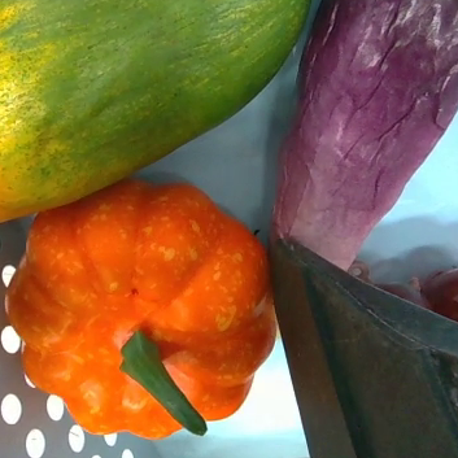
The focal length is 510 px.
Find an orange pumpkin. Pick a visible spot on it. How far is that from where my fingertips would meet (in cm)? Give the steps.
Where the fingertips would meet: at (134, 256), depth ≈ 14.9 cm
Orange pumpkin: at (140, 309), depth ≈ 13.1 cm
Forward = object depth - fingertip depth = 13.1 - 14.9 = -1.8 cm
Right of the fingertips ≈ 0.2 cm
Down from the fingertips ≈ 1.2 cm
Distance = √(forward² + right² + down²) = √((-1.8)² + 0.2² + 1.2²) = 2.2 cm
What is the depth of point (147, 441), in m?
0.216
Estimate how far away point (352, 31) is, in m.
0.116
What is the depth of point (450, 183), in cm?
16.0
